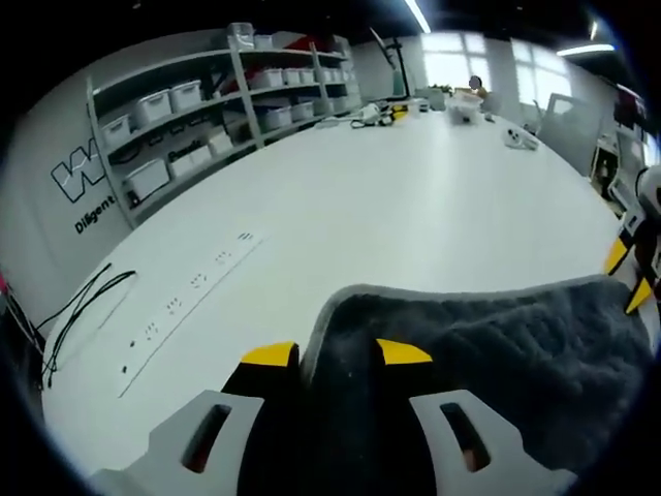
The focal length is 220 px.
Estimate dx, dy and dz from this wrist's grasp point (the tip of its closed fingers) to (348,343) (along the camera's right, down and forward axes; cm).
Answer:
(1.0, 0.4, -0.9)

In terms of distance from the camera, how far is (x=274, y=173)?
485 mm

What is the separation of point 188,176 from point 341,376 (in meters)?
2.142

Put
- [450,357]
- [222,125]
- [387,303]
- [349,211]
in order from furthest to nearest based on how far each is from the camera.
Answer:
[222,125], [349,211], [387,303], [450,357]

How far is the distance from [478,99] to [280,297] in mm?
999

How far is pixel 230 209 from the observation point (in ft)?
1.199

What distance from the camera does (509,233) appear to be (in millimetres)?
175

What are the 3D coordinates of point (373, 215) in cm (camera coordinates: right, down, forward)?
(4.4, -3.6, 24.8)

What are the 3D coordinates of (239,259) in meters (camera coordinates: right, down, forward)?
(-0.108, 0.015, 0.231)

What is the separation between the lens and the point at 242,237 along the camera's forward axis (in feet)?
0.893

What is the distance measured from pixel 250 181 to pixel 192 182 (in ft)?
6.930

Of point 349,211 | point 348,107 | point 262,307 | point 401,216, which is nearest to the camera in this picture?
point 262,307

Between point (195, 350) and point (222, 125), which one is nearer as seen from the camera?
point (195, 350)

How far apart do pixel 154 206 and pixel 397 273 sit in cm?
241.4

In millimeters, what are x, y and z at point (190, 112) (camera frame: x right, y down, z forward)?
(-1236, -1151, 1303)

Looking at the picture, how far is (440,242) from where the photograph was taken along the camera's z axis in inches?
7.46

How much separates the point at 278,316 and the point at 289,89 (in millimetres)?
3654

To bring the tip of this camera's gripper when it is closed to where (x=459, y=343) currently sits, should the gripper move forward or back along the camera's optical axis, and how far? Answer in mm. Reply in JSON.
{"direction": "back", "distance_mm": 30}

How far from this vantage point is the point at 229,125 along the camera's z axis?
2236 millimetres

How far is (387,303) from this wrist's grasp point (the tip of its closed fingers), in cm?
3.8

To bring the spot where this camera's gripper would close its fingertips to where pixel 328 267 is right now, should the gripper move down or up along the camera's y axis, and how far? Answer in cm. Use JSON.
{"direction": "up", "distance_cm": 3.2}

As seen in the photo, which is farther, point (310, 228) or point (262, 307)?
point (310, 228)

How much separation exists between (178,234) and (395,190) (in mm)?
393

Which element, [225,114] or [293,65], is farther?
[293,65]

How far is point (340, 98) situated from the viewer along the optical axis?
333.2 centimetres

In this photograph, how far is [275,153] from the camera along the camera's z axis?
0.702 meters

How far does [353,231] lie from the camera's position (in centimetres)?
22.8
